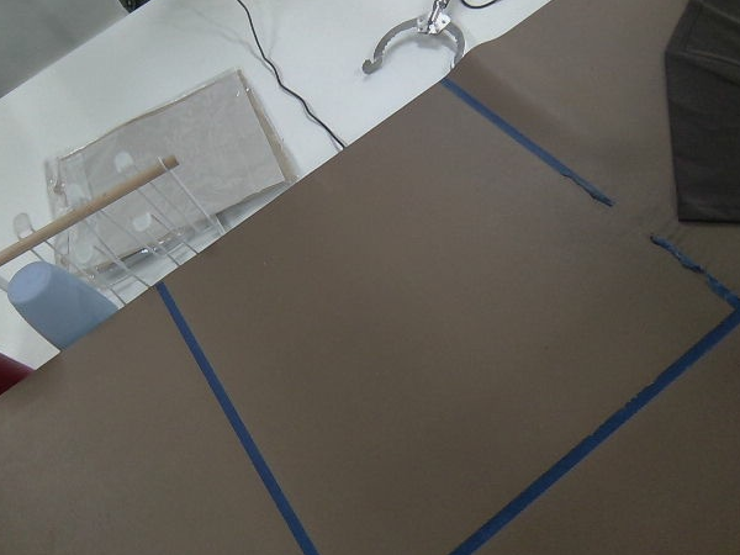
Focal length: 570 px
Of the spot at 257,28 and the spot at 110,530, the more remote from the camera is the spot at 257,28.
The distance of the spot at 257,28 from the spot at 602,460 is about eight hundred sixty-two millimetres.
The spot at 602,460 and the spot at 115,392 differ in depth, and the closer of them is the spot at 602,460.
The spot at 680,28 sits six hundred thirty-seven millimetres from the camera.
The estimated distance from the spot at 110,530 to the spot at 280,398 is one hundred eighty-nine millimetres.
